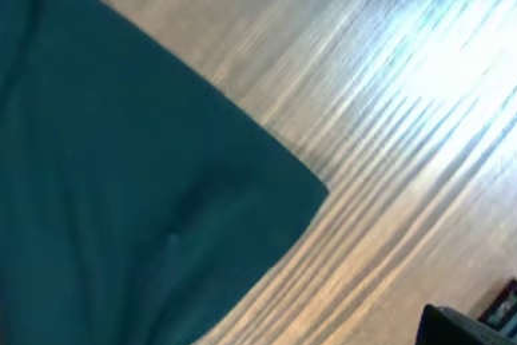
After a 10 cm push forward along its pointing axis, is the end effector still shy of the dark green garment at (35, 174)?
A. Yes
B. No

A.

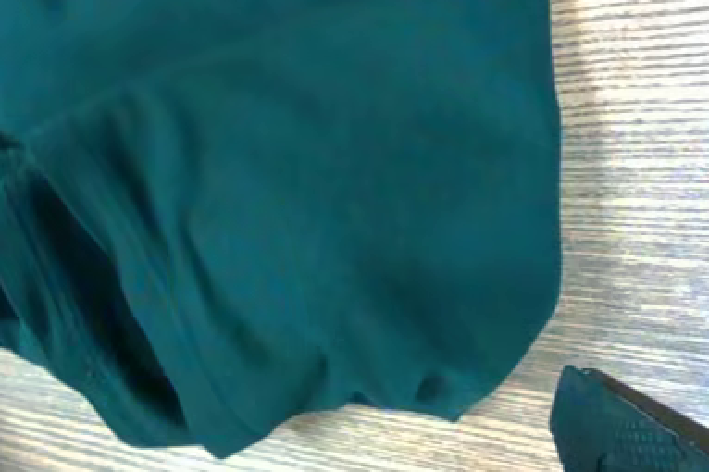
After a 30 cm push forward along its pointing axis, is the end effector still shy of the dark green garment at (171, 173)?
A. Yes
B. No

B.

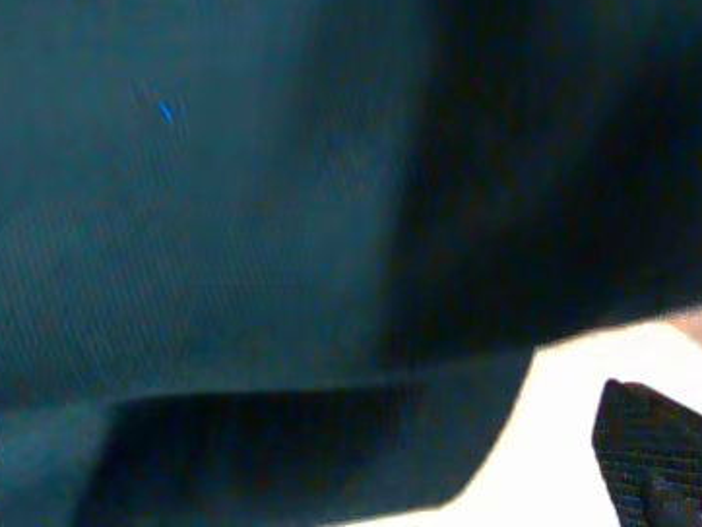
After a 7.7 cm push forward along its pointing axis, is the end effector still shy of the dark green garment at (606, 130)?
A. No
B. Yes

A.

